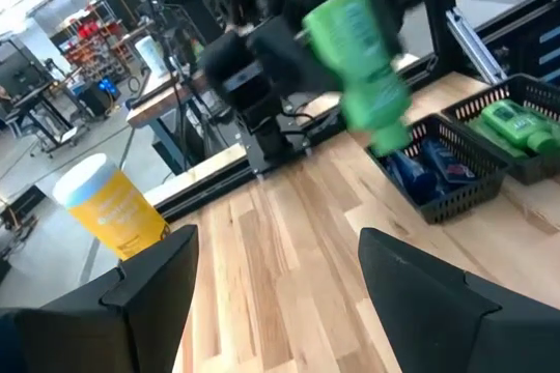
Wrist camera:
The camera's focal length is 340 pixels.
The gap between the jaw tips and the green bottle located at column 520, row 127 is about 0.434 metres.
